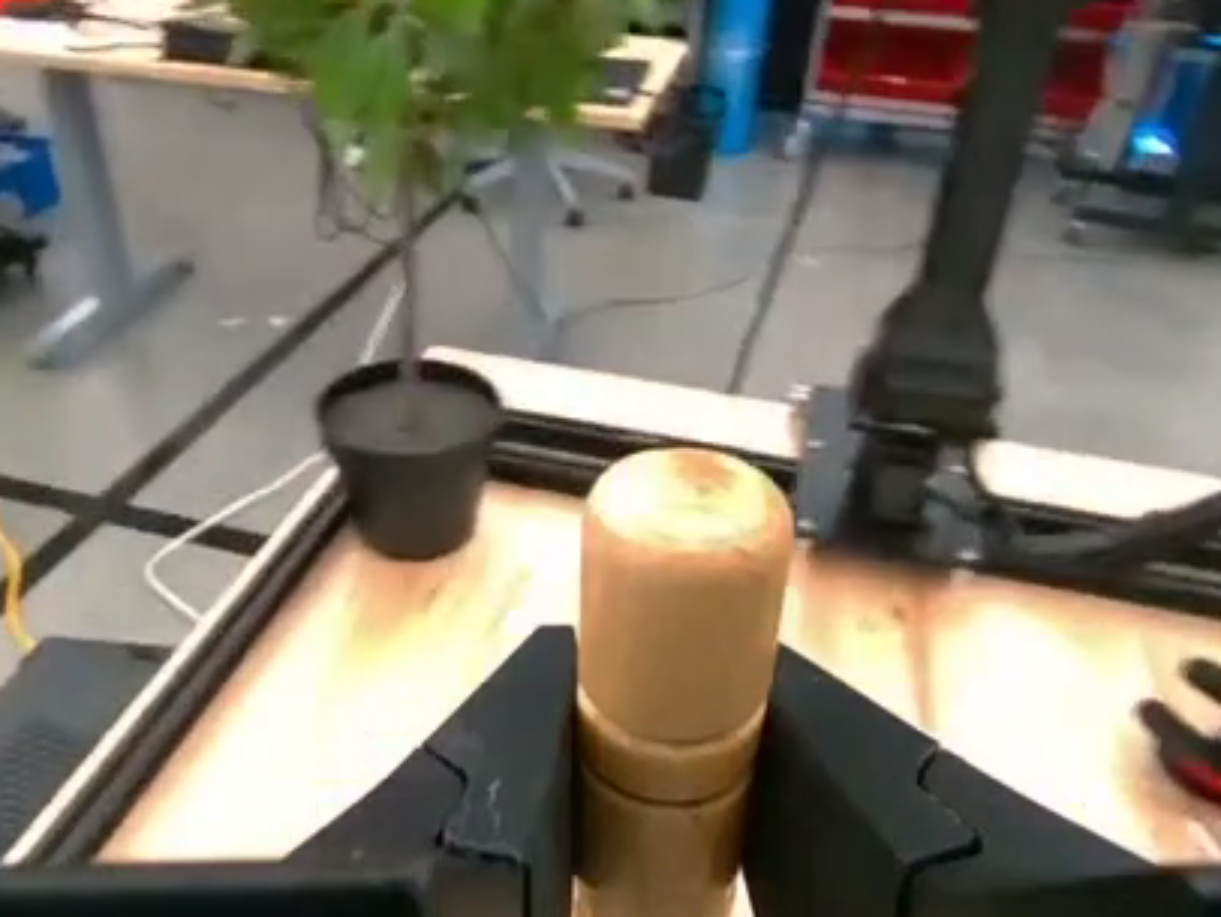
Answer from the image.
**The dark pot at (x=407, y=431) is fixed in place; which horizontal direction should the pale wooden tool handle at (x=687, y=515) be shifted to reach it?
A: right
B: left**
B: left

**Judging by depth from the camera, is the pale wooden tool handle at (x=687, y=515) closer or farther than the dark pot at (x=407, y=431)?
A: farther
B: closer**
B: closer

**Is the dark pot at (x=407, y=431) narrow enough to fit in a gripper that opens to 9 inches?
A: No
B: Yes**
B: Yes

